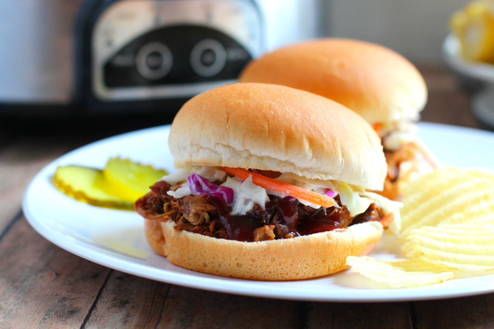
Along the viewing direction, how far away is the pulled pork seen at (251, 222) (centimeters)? 32.2
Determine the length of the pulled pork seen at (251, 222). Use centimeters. 10.4
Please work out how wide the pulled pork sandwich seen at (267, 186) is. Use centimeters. 10.6
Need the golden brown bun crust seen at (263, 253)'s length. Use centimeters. 9.2
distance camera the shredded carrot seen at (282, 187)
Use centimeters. 31.9
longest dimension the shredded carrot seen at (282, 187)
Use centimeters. 4.9
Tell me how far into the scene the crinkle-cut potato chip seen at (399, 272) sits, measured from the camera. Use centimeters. 30.6
